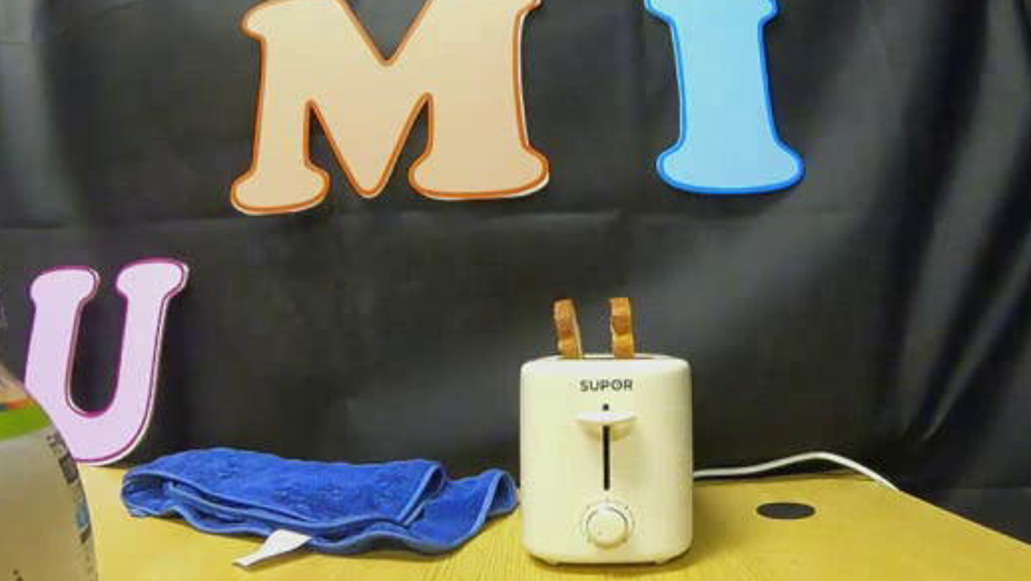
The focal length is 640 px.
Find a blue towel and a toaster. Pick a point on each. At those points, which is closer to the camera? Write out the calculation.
Blue towel: at (234, 490), depth ≈ 52.4 cm
Toaster: at (607, 406), depth ≈ 44.4 cm
Compare the depths: 44.4 < 52.4
Closer: toaster
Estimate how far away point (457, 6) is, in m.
0.675
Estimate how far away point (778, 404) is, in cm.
71.0
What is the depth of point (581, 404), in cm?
44.6
